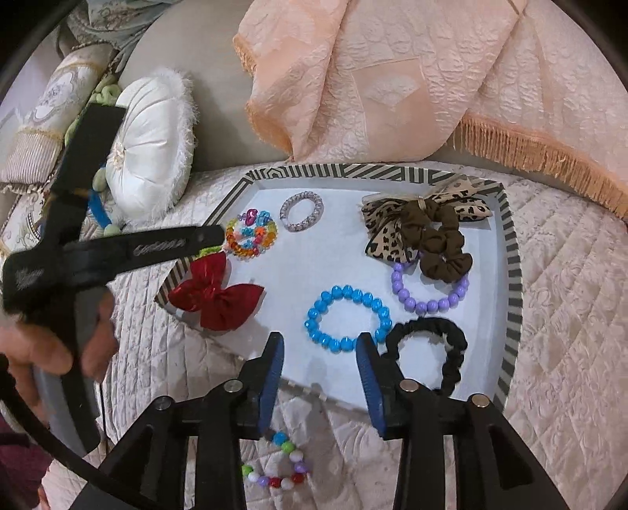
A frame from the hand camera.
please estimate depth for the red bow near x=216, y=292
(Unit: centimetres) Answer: 22.6
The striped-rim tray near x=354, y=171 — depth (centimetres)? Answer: 25.5
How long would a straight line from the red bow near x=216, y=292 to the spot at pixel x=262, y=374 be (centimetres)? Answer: 16.5
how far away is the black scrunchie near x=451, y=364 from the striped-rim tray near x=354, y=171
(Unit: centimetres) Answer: 22.0
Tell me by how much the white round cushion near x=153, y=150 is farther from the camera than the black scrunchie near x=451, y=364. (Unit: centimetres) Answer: 19.5
